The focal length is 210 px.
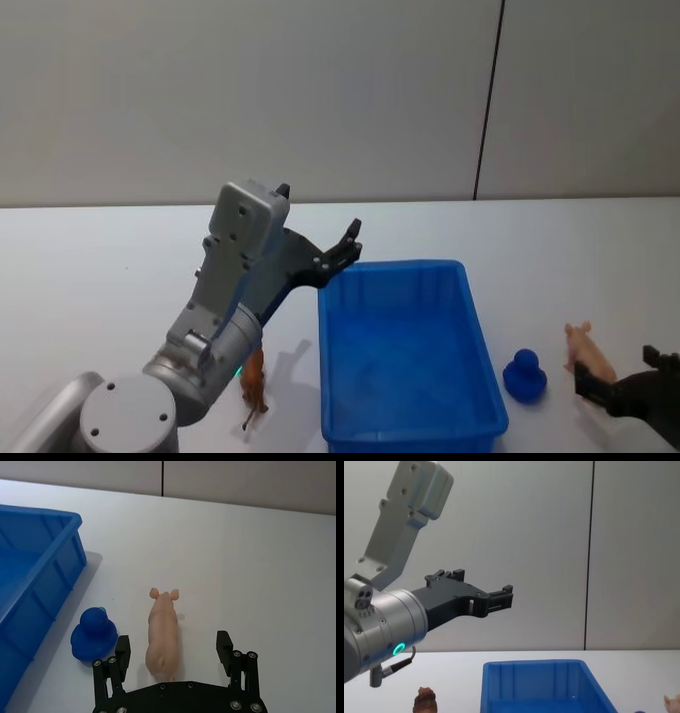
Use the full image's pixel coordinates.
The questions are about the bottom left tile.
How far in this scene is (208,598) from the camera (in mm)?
275

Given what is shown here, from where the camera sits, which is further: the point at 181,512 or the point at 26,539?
the point at 181,512

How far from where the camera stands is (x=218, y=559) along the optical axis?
0.328m

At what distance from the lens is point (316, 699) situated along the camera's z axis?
0.666ft

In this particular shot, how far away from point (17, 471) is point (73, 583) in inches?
15.57

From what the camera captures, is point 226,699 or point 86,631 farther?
point 86,631

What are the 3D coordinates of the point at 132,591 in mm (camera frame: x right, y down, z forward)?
(-46, 5, 275)

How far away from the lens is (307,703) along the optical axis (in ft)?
0.655

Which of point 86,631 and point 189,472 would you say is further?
point 189,472

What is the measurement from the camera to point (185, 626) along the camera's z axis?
244 millimetres

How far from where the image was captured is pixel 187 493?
45.5 centimetres

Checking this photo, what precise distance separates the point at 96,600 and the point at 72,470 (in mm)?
362

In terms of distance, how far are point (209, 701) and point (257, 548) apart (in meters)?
0.312

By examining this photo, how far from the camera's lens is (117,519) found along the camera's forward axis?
38.6 centimetres

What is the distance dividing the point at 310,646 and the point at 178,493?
1.255 feet

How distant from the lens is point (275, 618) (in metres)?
0.260

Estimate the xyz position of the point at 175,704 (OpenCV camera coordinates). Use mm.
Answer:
(4, 57, 100)
